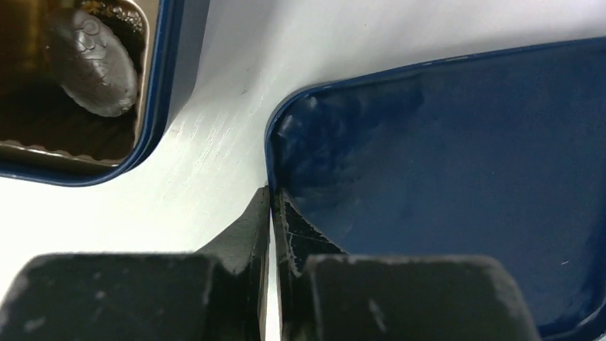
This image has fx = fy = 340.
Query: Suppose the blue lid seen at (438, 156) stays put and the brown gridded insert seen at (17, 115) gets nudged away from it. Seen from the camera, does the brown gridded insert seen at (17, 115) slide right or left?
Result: Left
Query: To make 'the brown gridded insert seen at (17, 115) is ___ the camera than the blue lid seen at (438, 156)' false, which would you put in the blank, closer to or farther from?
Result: Farther from
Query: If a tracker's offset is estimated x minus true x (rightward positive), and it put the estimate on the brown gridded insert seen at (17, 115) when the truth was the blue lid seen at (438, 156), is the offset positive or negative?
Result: Negative
